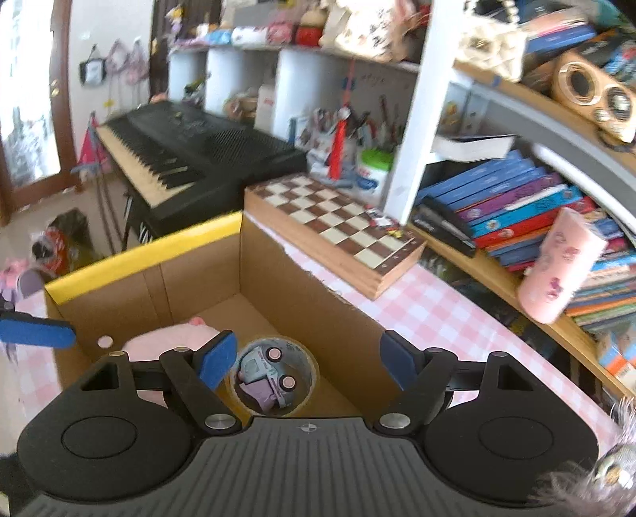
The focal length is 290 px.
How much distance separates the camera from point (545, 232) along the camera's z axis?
1.139 feet

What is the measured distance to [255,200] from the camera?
1.581 feet

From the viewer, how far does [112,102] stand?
1.680 m

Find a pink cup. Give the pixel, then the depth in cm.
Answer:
[557,271], 30.0 cm

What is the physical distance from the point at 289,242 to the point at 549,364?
18.23 inches

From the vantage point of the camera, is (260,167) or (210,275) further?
(260,167)

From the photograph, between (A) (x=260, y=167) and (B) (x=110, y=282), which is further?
(A) (x=260, y=167)

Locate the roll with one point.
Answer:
(274,374)

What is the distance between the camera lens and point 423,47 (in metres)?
0.403

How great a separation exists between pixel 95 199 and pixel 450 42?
235.3 centimetres

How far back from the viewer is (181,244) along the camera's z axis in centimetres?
25.9

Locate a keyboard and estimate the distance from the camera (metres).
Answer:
(187,155), 0.611 metres

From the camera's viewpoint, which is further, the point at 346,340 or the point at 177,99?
the point at 177,99

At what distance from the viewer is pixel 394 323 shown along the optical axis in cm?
36.4

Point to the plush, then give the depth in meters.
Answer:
(171,336), 0.228 meters

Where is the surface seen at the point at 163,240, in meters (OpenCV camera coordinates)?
(-0.128, -0.022, 0.244)

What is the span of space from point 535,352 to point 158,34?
257.9 cm

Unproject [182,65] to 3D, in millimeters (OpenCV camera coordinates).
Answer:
(-549, -877, 1012)

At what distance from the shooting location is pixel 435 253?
19.77 inches

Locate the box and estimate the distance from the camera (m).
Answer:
(159,286), 0.267 m

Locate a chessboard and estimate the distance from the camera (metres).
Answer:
[334,223], 0.439 metres

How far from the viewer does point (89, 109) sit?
157.9 cm

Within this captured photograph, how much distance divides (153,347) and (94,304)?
0.078 m
